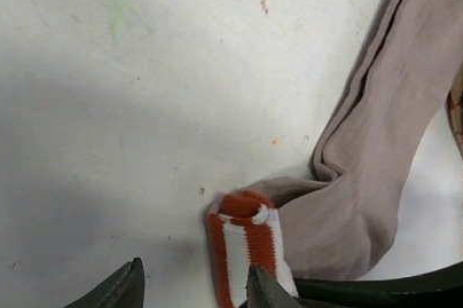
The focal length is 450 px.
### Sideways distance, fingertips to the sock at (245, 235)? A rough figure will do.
right: 2 cm

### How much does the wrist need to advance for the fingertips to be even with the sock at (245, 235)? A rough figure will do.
3 cm

